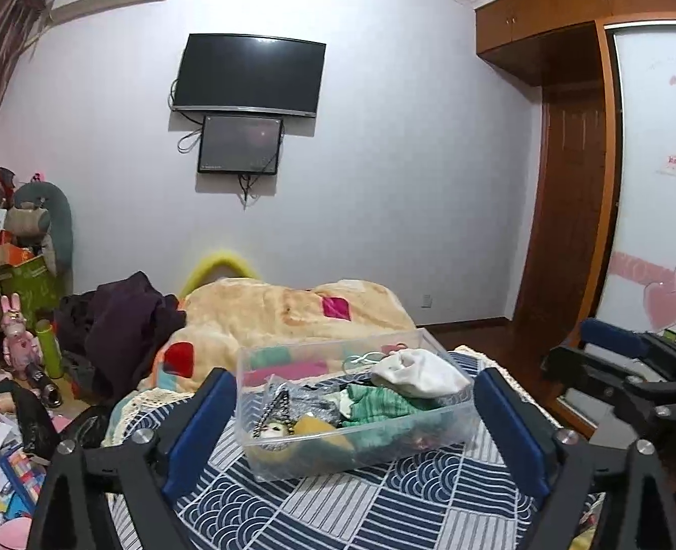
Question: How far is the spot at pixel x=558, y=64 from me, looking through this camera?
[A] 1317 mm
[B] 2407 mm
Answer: [A]

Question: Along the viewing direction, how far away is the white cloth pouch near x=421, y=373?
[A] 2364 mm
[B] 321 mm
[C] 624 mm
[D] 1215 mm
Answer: [B]

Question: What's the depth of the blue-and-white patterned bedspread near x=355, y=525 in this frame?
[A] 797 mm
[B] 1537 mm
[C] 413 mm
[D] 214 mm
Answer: [D]

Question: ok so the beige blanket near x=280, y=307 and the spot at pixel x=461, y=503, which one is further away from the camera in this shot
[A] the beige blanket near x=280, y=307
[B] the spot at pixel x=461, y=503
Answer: [A]

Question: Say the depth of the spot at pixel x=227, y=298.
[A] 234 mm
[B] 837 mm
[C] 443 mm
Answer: [B]

